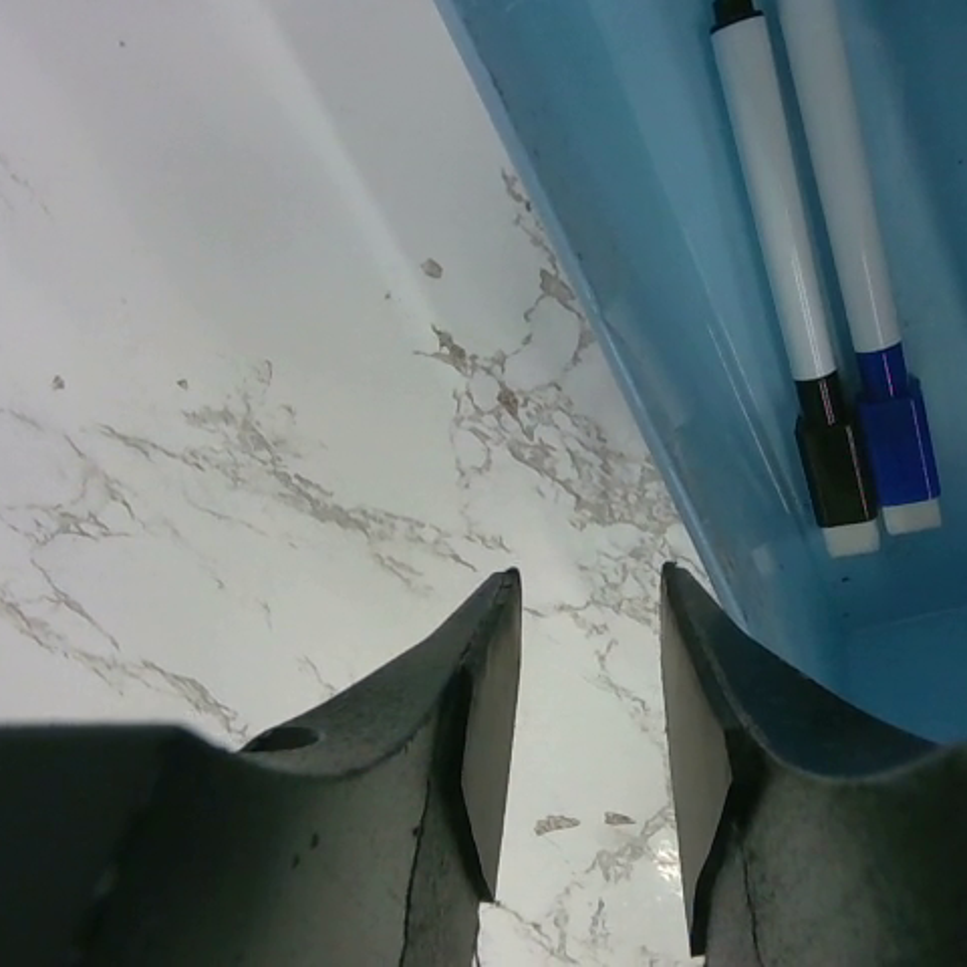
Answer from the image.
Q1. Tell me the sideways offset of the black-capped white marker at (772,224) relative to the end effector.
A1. 1.4 inches right

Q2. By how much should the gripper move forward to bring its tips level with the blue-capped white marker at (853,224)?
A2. around 2.2 inches

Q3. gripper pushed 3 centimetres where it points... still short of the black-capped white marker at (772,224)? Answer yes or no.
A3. yes

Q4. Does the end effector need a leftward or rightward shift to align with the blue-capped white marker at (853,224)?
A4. right

